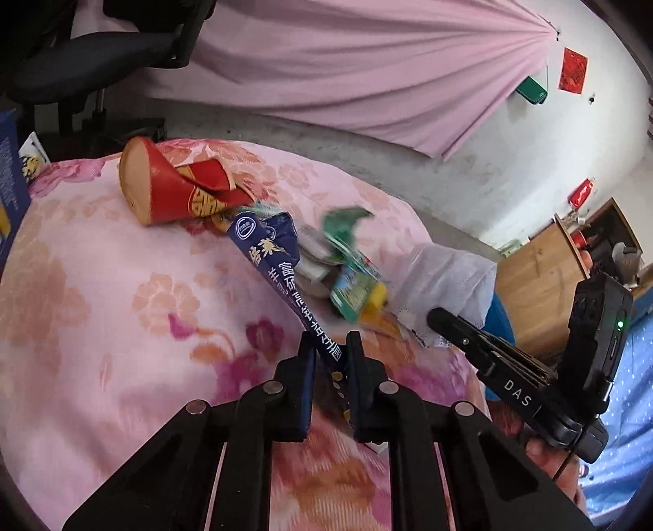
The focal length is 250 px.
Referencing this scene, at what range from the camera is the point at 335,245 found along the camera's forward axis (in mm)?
175

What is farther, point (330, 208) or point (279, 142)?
point (279, 142)

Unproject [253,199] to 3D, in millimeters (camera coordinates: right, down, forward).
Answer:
(-57, -59, 183)

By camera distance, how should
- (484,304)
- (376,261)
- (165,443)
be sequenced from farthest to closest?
1. (376,261)
2. (484,304)
3. (165,443)

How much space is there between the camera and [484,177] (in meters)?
1.345

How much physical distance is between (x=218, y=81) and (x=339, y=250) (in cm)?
87.3

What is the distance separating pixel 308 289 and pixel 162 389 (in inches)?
4.22

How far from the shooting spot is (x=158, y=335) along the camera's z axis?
110 mm

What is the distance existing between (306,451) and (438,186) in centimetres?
160.6

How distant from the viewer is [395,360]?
0.186 m

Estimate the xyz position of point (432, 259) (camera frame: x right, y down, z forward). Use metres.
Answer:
(0.096, -0.015, 0.216)

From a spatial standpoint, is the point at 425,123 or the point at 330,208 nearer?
the point at 330,208

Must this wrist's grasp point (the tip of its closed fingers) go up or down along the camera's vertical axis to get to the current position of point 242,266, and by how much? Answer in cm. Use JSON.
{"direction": "up", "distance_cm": 4.1}

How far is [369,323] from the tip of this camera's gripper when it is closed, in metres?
0.075

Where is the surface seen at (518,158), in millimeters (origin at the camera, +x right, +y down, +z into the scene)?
(1288, -788, 1179)

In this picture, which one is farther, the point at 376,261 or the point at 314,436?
the point at 376,261

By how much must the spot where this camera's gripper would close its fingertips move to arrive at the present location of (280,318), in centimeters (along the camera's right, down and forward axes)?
(-3.0, -0.6, 2.9)

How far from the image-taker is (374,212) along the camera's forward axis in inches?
12.01

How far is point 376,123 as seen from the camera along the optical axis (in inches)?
35.41

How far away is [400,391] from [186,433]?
0.210 ft

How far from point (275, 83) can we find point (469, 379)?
3.194 feet

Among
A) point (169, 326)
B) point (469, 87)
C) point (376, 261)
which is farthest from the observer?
point (469, 87)

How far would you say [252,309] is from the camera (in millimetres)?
153

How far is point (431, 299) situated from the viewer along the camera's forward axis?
20.9 cm

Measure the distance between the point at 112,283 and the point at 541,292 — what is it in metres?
1.029

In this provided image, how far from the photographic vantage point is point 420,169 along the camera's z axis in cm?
125.2

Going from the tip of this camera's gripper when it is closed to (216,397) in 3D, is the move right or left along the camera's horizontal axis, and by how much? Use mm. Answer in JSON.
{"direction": "left", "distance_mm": 57}
